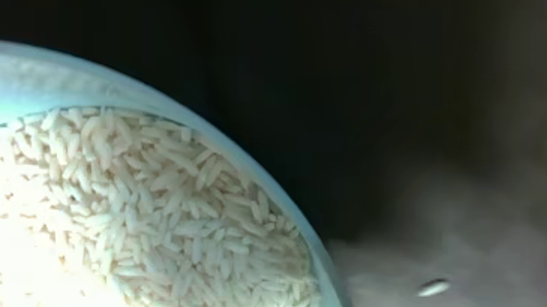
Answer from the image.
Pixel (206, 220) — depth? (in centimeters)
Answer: 11.2 cm
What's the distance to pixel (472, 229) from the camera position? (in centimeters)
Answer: 11.2 cm
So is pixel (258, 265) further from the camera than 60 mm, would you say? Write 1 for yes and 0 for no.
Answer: 1
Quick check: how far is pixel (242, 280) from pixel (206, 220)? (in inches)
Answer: 0.6 in
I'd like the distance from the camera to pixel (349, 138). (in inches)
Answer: 4.4 in
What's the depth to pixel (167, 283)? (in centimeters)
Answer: 11.6 cm
